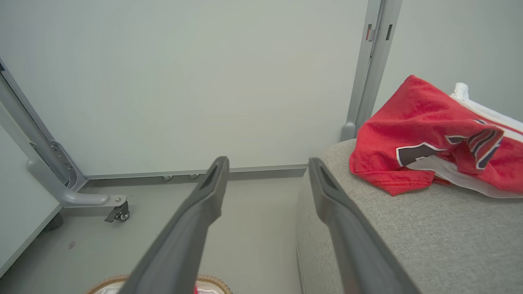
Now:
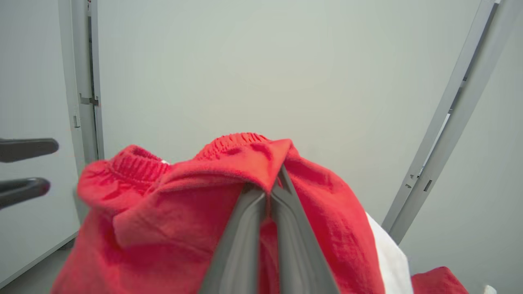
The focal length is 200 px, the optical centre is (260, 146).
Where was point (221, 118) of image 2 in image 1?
[143, 28]
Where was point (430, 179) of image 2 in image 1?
[390, 24]
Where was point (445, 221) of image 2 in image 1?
[413, 67]
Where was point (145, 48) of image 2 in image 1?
out of view
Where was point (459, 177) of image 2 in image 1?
[418, 11]
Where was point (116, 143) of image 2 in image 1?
[48, 107]
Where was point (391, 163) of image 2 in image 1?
[345, 18]
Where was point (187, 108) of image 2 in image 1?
[99, 30]
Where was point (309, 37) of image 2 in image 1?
out of view
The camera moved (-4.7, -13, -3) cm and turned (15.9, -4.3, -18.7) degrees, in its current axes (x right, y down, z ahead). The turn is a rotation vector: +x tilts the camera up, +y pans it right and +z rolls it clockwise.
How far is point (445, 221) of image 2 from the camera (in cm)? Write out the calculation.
Same point in image 1: (413, 67)
Lens distortion: too large to triangulate
Depth by eye ≈ 54.1 cm
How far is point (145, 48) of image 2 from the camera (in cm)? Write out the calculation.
Same point in image 1: out of view, so can't triangulate
Depth by eye ≈ 56.2 cm
